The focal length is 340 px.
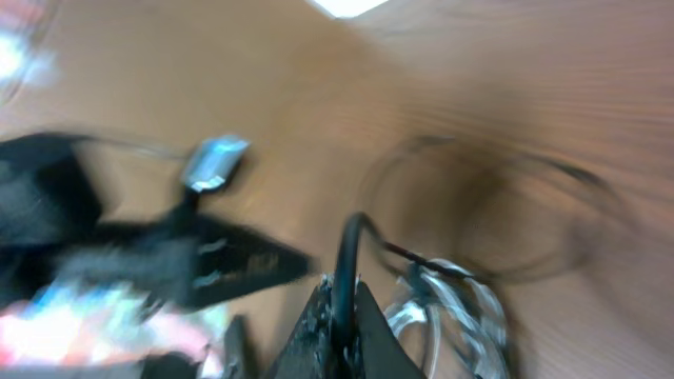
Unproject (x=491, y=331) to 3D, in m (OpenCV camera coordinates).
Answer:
(0.120, 0.109, 0.258)

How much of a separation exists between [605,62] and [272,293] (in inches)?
21.97

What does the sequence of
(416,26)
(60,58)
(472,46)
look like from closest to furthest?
(472,46), (416,26), (60,58)

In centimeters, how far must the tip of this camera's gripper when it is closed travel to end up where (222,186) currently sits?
19.9

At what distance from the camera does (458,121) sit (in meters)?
0.39

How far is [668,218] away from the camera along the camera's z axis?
19.9cm

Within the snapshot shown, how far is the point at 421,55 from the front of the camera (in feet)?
1.70

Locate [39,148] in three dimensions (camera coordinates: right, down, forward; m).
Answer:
(-0.192, -0.025, 0.221)

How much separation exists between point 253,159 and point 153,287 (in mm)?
739

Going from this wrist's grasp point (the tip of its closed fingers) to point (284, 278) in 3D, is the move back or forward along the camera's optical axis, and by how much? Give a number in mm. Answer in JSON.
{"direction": "forward", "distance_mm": 132}

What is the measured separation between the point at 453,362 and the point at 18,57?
96.0cm

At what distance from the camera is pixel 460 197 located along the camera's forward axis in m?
0.34

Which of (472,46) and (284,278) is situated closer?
(284,278)

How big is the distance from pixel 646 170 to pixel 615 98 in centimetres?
6.6

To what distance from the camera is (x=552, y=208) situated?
25.7 cm

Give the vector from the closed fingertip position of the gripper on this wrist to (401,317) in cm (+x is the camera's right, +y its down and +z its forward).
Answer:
(6.8, 9.4, 24.4)

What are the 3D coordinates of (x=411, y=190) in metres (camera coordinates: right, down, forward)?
(0.092, 0.002, 0.408)

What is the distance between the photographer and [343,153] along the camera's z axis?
60.4cm

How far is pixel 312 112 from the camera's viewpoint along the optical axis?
2.797ft

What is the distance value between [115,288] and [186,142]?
0.68 metres

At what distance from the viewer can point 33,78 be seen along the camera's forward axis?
2.369ft

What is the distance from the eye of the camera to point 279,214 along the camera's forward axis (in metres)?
0.75

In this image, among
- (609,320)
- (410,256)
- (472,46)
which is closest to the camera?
(609,320)

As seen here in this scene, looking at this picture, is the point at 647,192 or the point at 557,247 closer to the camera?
the point at 647,192

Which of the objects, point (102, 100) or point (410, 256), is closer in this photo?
point (410, 256)

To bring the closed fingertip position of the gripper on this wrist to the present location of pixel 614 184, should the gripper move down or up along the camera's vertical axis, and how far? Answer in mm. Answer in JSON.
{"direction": "up", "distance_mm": 37}

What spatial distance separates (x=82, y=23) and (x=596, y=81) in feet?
3.02
